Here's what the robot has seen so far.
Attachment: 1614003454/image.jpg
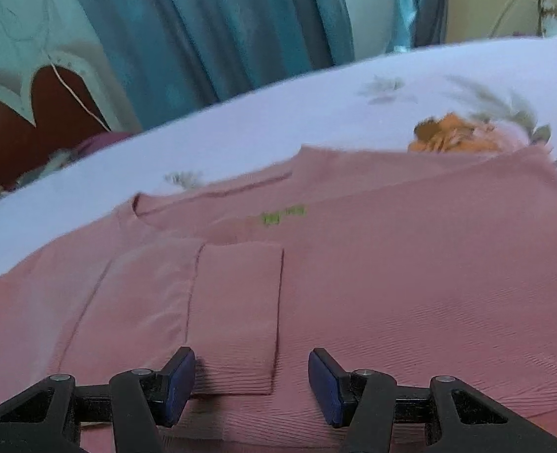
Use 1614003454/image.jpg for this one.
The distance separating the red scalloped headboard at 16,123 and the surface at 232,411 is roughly 173 cm.
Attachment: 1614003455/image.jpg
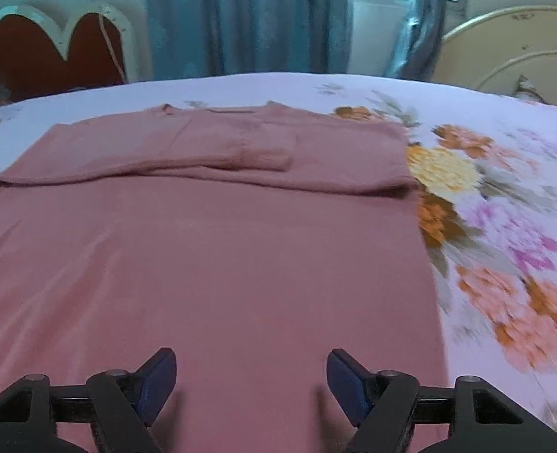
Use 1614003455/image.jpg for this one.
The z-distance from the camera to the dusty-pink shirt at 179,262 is 26 cm.
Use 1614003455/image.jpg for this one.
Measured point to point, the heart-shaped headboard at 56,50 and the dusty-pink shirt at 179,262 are 181 cm apart.
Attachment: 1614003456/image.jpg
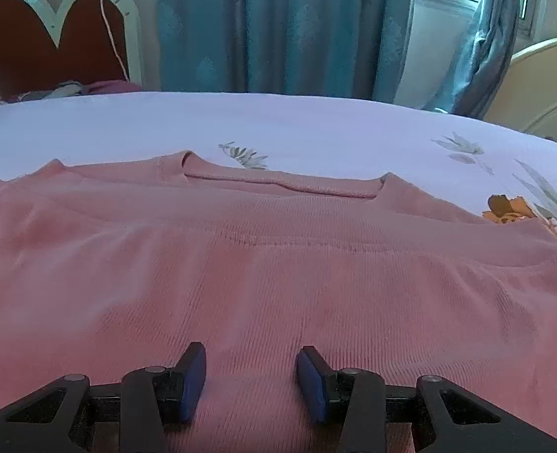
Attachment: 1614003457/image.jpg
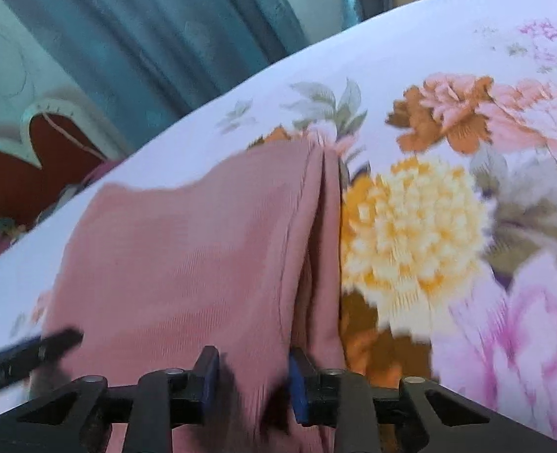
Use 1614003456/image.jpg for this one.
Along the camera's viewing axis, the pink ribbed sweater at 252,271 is 17 cm out.
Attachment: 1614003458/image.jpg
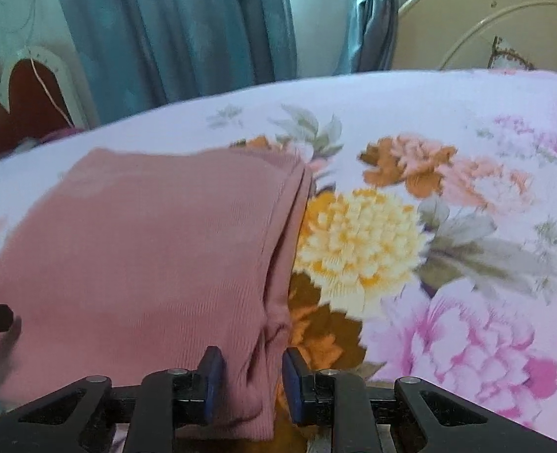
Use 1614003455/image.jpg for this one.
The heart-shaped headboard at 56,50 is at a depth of 144 cm.
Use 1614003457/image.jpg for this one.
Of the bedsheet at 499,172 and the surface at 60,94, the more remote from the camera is the surface at 60,94.
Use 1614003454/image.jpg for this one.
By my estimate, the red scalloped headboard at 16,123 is 130 cm from the camera.
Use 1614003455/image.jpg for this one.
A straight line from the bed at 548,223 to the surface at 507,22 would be 138 cm long.
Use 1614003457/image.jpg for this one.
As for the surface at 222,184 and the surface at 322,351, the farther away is the surface at 222,184.
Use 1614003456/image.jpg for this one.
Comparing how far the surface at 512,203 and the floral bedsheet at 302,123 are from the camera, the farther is the floral bedsheet at 302,123.
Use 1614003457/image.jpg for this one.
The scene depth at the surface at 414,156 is 24 cm.
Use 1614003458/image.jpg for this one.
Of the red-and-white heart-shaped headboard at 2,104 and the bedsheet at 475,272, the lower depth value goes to the bedsheet.
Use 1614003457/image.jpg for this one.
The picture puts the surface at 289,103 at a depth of 39 cm.
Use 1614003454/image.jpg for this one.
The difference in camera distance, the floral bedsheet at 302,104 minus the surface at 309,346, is 23 cm.
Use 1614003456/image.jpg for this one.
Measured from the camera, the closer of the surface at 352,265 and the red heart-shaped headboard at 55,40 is the surface at 352,265.
